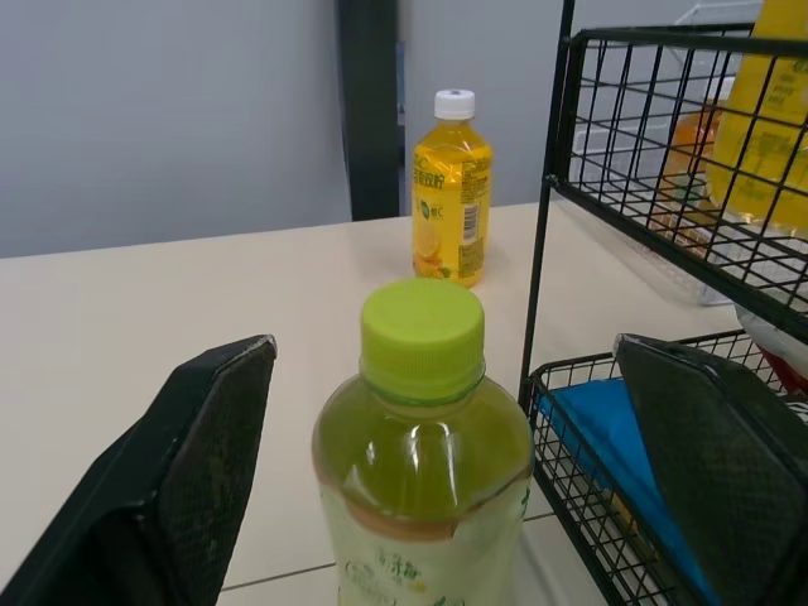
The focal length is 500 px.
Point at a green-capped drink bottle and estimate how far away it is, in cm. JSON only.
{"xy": [422, 466], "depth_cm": 12.1}
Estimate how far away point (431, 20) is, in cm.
61.7
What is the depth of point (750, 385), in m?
0.070
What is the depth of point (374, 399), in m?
0.129
